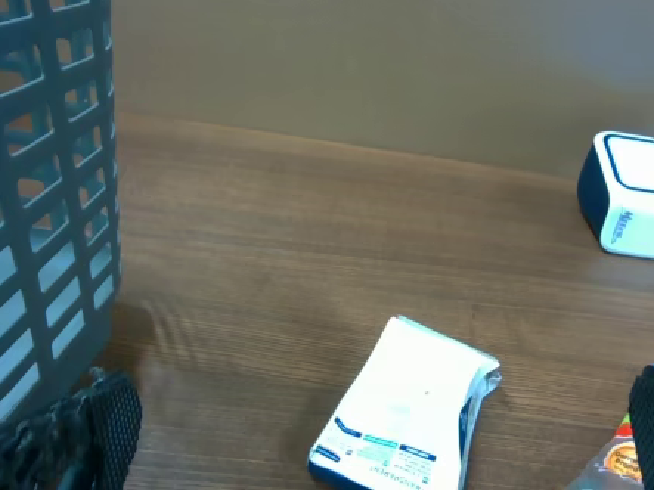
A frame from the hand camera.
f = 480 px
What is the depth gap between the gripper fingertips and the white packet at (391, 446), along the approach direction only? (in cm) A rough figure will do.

Roughly 10 cm

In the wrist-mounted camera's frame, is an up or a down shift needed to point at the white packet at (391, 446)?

Down

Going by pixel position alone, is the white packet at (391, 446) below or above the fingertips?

Below

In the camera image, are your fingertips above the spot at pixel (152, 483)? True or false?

True

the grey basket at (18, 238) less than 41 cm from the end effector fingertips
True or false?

True

